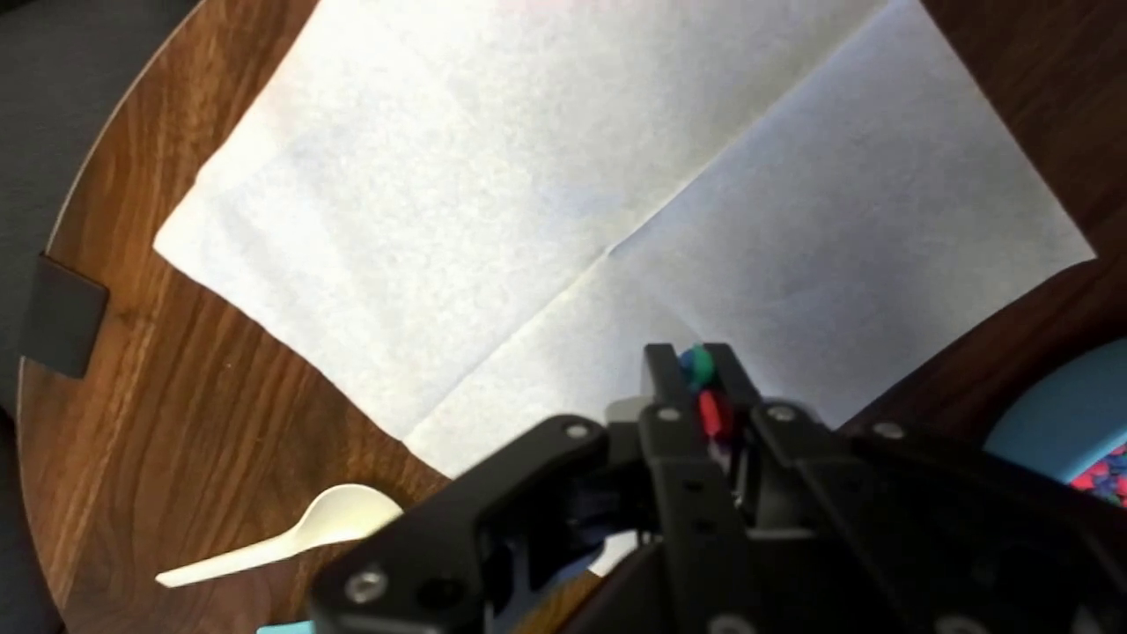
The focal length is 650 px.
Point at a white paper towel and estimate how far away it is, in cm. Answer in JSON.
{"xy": [423, 185], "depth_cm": 22.6}
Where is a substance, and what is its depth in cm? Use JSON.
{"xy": [701, 369], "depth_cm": 16.4}
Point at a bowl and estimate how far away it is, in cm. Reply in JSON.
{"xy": [1049, 423], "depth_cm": 21.4}
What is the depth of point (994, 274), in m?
0.23
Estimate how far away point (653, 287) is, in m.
0.24
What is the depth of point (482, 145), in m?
0.22
